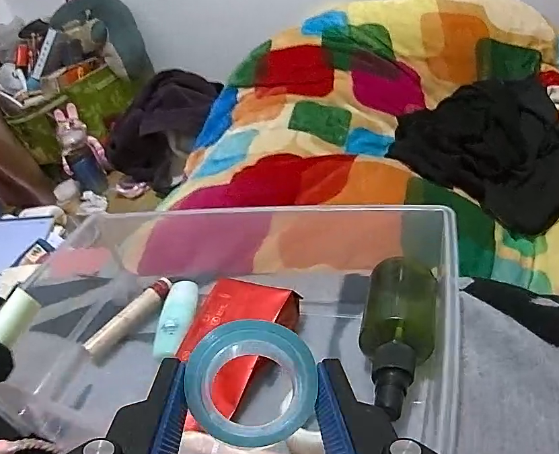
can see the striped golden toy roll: NO
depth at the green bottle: 0.201 m
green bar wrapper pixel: Green bar wrapper not visible
